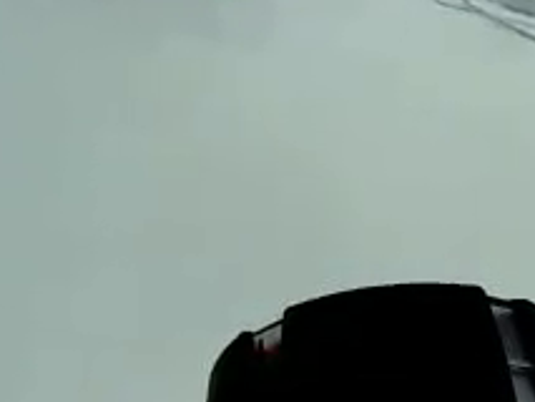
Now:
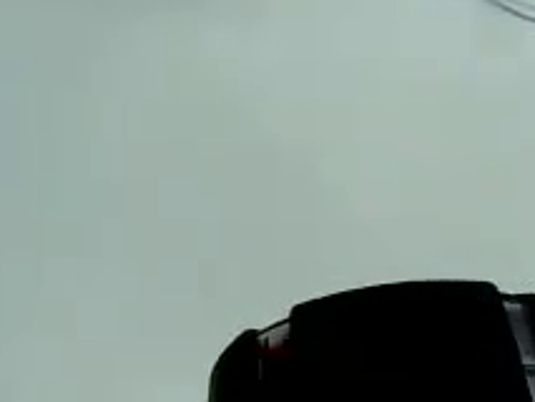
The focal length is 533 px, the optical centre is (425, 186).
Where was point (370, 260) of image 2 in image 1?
[377, 275]
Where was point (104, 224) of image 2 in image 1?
[116, 236]
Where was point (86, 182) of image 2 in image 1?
[100, 196]
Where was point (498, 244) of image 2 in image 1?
[505, 258]
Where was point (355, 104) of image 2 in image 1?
[366, 124]
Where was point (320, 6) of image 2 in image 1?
[333, 29]
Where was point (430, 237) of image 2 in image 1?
[438, 253]
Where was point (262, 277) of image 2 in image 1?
[269, 290]
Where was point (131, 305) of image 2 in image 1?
[140, 314]
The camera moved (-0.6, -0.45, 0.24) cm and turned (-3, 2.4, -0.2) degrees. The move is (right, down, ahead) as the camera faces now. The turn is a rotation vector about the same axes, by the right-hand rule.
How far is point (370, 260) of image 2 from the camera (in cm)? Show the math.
Match in image 1: (377, 275)
Lens distortion: small
With the camera's turn undone = (377, 275) rotated by (3, -2.4, 0.2) degrees = (355, 247)
Parallax in x = 355 - 370 = -15 px
Pixels from centre = 355 - 425 = -70 px
Depth = (focal length * move right - pixels from centre * move ahead) / parallax = (533 * (-0.6) - (-70) * 0.24) / (-15) = (-319.8 - (-16.8)) / (-15) = -303 / (-15) = 20.2 cm
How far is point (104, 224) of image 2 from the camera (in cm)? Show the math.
Match in image 1: (116, 236)
Lens distortion: too large to triangulate
Depth ≈ 16.8 cm
